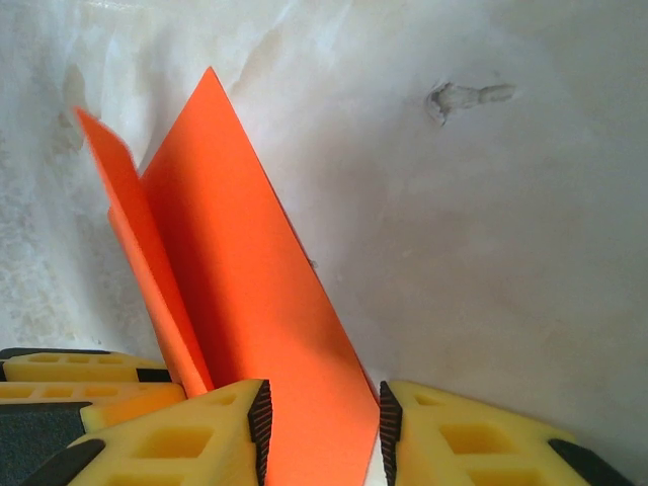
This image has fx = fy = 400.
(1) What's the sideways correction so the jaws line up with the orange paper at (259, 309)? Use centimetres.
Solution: 1.9 centimeters left
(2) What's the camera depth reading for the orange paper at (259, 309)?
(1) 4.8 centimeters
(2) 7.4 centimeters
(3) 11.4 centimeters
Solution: 3
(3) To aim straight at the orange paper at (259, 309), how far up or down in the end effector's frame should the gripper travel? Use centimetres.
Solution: 0.7 centimeters up
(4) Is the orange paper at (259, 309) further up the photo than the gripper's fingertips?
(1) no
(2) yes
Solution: 2
